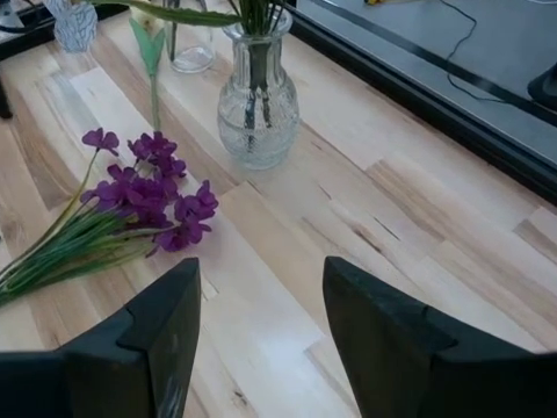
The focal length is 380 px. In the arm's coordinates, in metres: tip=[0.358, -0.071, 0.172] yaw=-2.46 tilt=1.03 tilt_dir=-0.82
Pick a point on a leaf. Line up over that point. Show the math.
Leaf: at (194, 19)
Spot straight below the gripper: (272, 405)
Error right in the image ≈ -0.036 m
Error up in the image ≈ 0.192 m
Image right, in the arm's axes = (cos(yaw), sin(yaw)) = (cos(-2.46), sin(-2.46)) = (-0.777, -0.630)
Image up, in the arm's axes = (-sin(yaw), cos(yaw)) = (0.630, -0.777)
Move = error right × image right + error up × image up = -0.036 × (-0.777, -0.630) + 0.192 × (0.630, -0.777) = (0.149, -0.127) m
Goal = tip + move = (0.358, -0.071) + (0.149, -0.127) = (0.507, -0.198) m
Distance to move = √(0.149² + (-0.127)²) = 0.196 m
Already lined up (within 0.02 m)? 0.196 ≥ 0.02, so no
